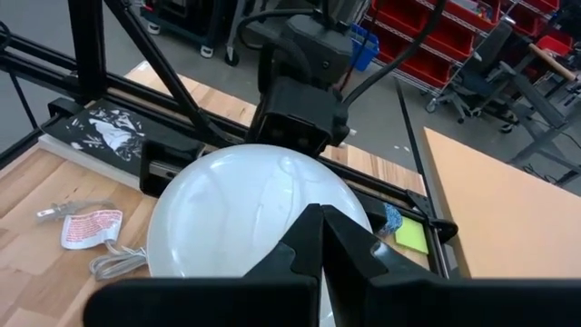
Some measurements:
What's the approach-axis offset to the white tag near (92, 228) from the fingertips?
22 centimetres.
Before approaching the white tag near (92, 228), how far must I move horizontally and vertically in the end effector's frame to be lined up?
27 centimetres to the left, 15 centimetres down.
